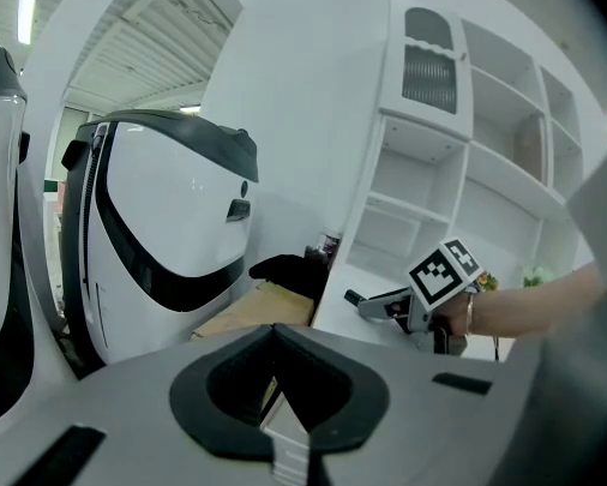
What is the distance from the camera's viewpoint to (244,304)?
0.367 metres

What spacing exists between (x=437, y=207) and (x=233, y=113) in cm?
110.2

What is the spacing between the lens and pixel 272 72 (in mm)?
743

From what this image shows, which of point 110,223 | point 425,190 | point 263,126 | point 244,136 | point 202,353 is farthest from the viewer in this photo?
point 263,126

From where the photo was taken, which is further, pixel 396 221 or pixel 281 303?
pixel 396 221

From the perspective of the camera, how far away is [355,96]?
686 mm

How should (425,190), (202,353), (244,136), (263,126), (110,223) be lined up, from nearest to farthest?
(202,353) < (110,223) < (244,136) < (425,190) < (263,126)

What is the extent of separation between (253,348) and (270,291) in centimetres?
39.8

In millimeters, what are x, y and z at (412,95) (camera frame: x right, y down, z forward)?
(346, -435, 427)

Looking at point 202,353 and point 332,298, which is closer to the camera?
point 202,353

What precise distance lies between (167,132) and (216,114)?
806 millimetres

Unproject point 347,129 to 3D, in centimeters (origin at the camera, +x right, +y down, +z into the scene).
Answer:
(20.6, -49.5, 72.0)

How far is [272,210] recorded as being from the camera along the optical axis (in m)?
0.845

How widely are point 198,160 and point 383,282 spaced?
0.633m

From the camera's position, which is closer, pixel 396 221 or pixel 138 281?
pixel 138 281

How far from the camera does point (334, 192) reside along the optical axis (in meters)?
0.773

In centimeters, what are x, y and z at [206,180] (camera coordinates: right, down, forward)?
(-21.8, -14.6, 36.4)

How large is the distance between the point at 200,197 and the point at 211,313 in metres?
0.369

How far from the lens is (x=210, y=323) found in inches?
10.68

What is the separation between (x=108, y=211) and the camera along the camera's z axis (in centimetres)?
26.9

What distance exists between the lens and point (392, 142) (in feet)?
1.971

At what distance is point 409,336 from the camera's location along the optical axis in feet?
0.949

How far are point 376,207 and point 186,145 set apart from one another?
0.691 meters
